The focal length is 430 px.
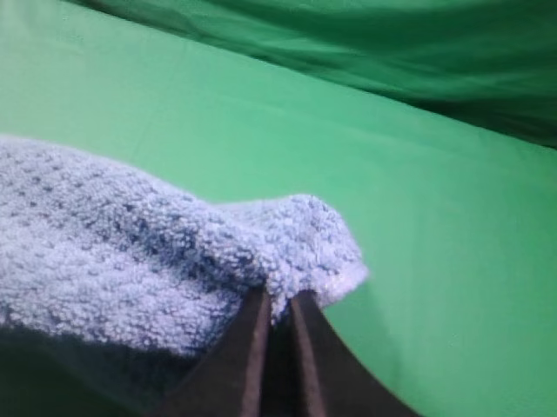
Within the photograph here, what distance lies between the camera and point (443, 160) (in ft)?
1.534

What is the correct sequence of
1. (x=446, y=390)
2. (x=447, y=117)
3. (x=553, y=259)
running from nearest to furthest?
(x=446, y=390) < (x=553, y=259) < (x=447, y=117)

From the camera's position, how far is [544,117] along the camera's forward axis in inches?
19.21

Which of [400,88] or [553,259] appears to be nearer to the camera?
[553,259]

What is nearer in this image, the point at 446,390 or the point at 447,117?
the point at 446,390

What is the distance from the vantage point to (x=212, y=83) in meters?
0.486

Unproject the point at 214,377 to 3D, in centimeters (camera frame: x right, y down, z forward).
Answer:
(-1.1, 3.1, 7.5)

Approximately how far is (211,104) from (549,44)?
337mm

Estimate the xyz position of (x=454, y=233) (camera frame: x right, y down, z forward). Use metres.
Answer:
(0.178, 0.036, 0.436)

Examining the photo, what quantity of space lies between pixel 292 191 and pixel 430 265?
154 millimetres

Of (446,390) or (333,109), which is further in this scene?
(333,109)

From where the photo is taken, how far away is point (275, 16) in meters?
0.477

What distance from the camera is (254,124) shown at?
469mm

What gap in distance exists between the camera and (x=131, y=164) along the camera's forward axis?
442mm

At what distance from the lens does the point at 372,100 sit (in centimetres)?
49.2

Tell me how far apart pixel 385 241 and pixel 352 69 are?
211 mm

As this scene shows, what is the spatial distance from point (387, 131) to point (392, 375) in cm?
25.1

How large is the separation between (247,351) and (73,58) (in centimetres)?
49.6

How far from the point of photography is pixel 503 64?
0.437 m

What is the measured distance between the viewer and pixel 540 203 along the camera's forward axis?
455mm

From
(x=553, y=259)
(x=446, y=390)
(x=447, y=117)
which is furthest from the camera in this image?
(x=447, y=117)

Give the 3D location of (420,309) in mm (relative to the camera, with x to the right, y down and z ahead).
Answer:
(134, 106, 405)

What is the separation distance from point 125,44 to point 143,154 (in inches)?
5.74
